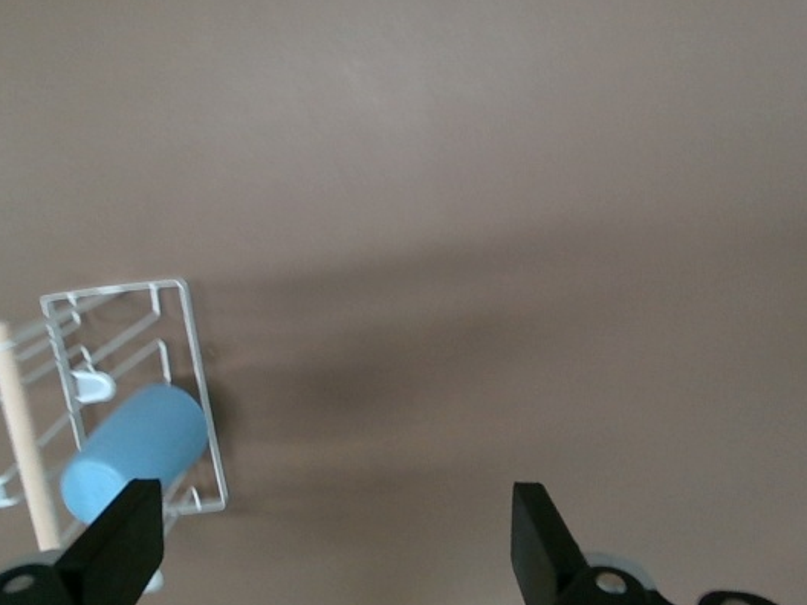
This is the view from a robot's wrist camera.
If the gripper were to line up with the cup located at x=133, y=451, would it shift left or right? Left.
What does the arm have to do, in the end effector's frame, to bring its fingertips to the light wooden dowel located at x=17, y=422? 227 mm left, 59 mm down and 218 mm forward.
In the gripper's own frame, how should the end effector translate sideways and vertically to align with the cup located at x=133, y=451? 170 mm left and 96 mm down.
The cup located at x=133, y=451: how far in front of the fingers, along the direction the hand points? 262 mm.
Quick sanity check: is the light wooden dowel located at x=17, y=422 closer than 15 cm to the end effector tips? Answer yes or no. No.
